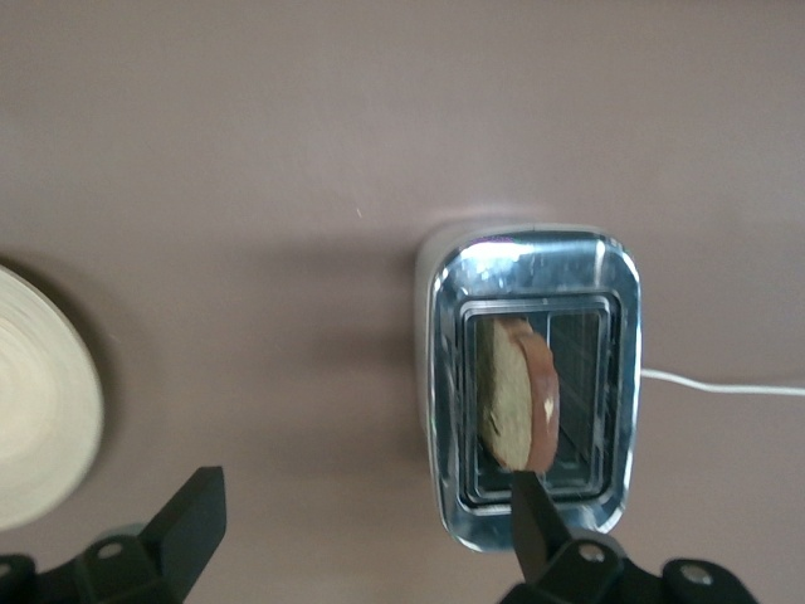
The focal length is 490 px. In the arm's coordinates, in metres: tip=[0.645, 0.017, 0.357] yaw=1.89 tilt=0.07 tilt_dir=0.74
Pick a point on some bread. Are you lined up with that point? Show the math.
Bread: pixel (516, 397)
Where the gripper would land: (383, 300)
Gap right in the picture ≈ 0.090 m
Gap up in the picture ≈ -0.031 m
Picture right, in the arm's axes = (cos(yaw), sin(yaw)) = (cos(1.89), sin(1.89)) = (-0.314, 0.949)
Picture up, in the arm's axes = (-sin(yaw), cos(yaw)) = (-0.949, -0.314)
Move = gap right * picture right + gap up * picture up = 0.090 * (-0.314, 0.949) + (-0.031) * (-0.949, -0.314) = (0.001, 0.095) m
Goal = tip + move = (0.645, 0.017) + (0.001, 0.095) = (0.646, 0.112) m
Length of the move = sqrt(0.001^2 + 0.095^2) = 0.095 m
Lined up (within 0.02 m)? 0.095 >= 0.02, so no
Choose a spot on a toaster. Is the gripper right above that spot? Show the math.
Toaster: pixel (533, 264)
Where the gripper would land: (383, 300)
Gap right in the picture ≈ 0.106 m
Gap up in the picture ≈ 0.054 m
Picture right, in the arm's axes = (cos(yaw), sin(yaw)) = (cos(1.89), sin(1.89)) = (-0.314, 0.949)
Picture up, in the arm's axes = (-sin(yaw), cos(yaw)) = (-0.949, -0.314)
Move = gap right * picture right + gap up * picture up = 0.106 * (-0.314, 0.949) + 0.054 * (-0.949, -0.314) = (-0.085, 0.084) m
Goal = tip + move = (0.645, 0.017) + (-0.085, 0.084) = (0.560, 0.101) m
Length of the move = sqrt((-0.085)^2 + 0.084^2) = 0.120 m
Lined up (within 0.02 m)? 0.120 >= 0.02, so no
